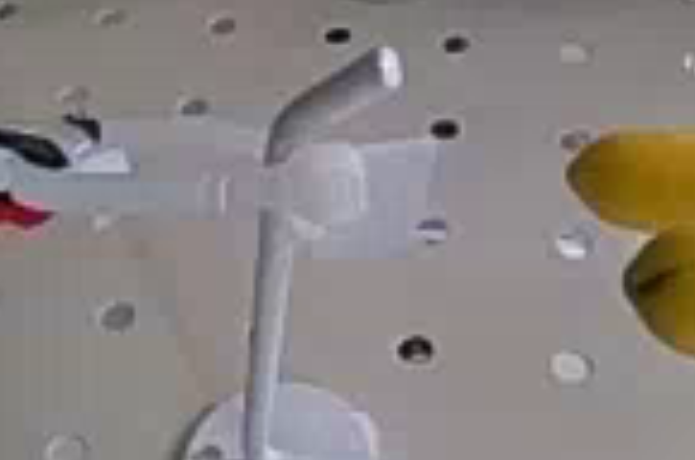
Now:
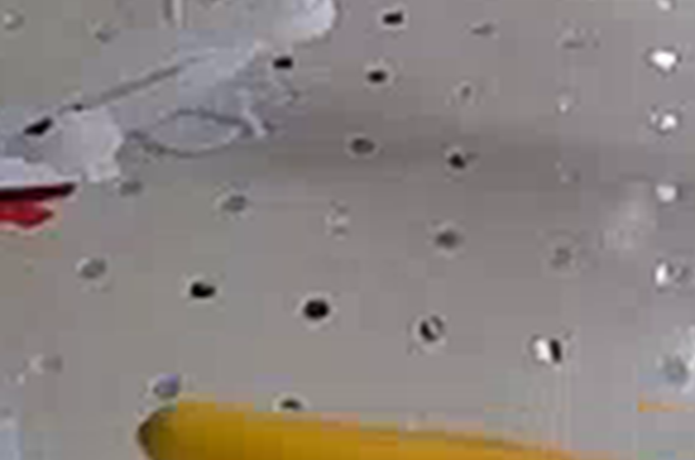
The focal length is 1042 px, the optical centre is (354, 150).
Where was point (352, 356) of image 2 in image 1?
hidden
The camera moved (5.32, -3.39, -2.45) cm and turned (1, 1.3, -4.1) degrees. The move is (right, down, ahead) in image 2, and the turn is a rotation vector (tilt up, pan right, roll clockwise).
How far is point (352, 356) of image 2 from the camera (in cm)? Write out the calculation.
Match in image 1: hidden, so can't triangulate
Depth ~ 24.7 cm
